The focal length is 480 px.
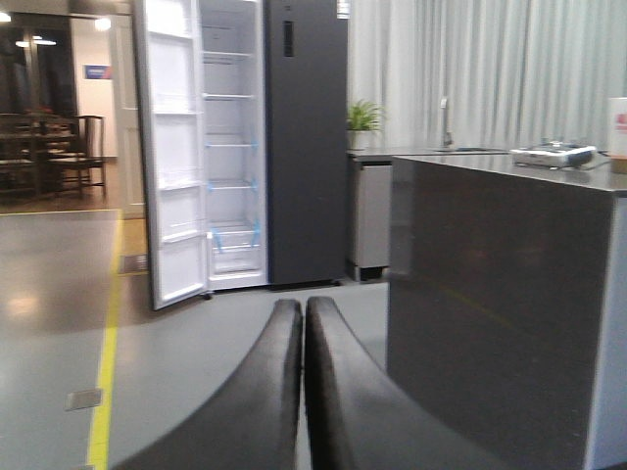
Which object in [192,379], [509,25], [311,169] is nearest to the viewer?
[192,379]

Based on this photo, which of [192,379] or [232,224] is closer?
[192,379]

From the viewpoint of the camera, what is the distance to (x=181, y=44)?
96.77 inches

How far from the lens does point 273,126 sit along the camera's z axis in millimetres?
2755

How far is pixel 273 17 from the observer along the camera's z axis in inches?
104.16

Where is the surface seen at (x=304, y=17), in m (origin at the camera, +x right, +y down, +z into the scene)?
(0.011, -1.084, 2.691)

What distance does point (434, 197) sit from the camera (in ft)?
4.50

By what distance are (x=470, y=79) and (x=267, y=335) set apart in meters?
4.26

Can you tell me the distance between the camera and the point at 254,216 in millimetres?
3067

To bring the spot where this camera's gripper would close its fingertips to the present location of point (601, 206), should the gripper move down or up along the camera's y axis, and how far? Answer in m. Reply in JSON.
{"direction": "up", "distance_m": 0.042}

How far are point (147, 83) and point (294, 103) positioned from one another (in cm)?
83.1

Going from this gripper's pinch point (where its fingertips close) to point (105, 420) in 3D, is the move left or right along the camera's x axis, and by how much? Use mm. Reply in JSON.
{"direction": "left", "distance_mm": 682}

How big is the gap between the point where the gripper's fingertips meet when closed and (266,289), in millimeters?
2880

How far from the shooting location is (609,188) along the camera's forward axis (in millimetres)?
897

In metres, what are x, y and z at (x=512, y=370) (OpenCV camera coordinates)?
(0.492, 0.369, 1.139)

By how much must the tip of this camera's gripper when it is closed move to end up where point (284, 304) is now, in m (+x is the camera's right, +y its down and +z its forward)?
(-0.004, -0.009, -0.010)

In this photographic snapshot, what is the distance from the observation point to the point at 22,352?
7.142ft

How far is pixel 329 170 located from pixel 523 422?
6.438 feet

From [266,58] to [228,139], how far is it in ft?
2.35

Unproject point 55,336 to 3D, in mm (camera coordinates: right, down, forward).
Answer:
(-1181, 592, 2337)

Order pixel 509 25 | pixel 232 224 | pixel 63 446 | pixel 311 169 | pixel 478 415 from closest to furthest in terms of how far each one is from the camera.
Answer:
pixel 478 415 < pixel 63 446 < pixel 311 169 < pixel 232 224 < pixel 509 25

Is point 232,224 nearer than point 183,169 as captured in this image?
No

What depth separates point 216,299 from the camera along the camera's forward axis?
2.81 meters

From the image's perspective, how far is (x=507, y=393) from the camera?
45.60 inches

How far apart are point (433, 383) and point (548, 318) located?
20.46 inches

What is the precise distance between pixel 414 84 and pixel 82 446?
10.626ft
